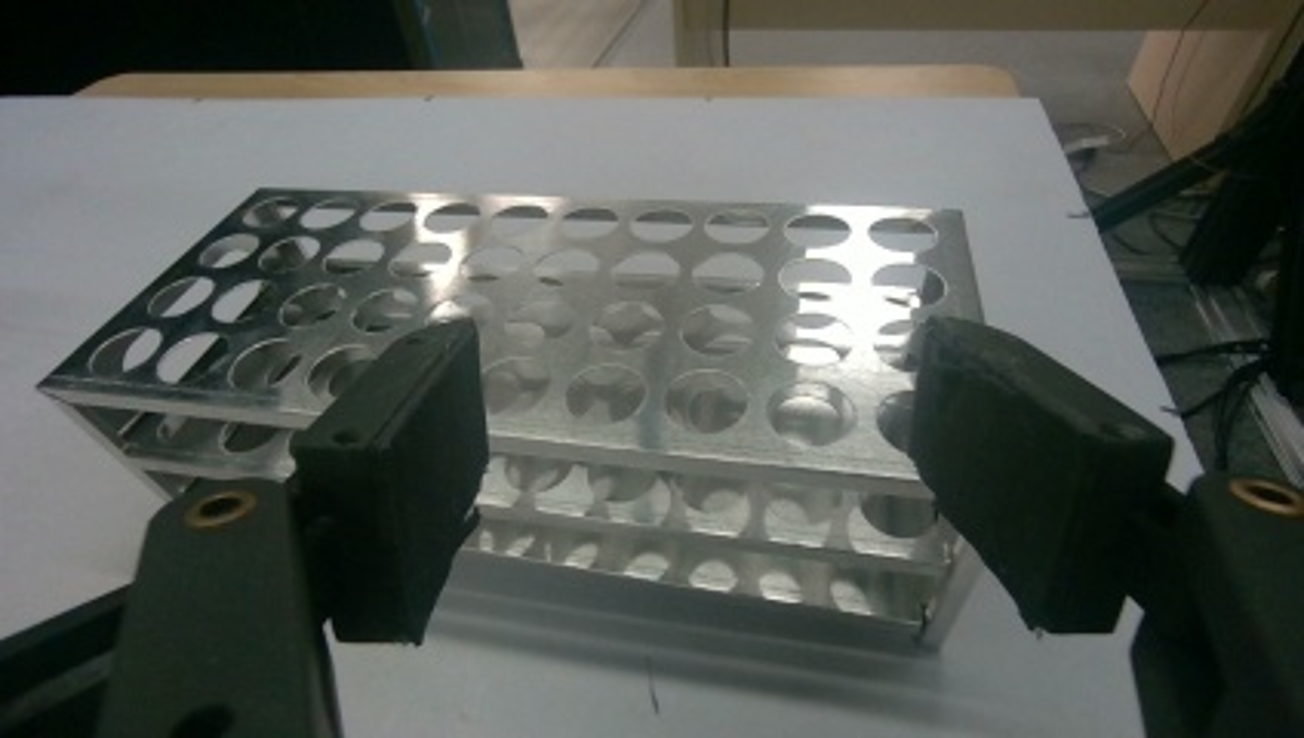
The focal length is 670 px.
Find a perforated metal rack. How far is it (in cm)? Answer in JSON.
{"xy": [693, 324], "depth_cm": 17.1}
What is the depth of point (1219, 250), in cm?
125.9
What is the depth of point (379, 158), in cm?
41.8
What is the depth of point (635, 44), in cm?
244.3
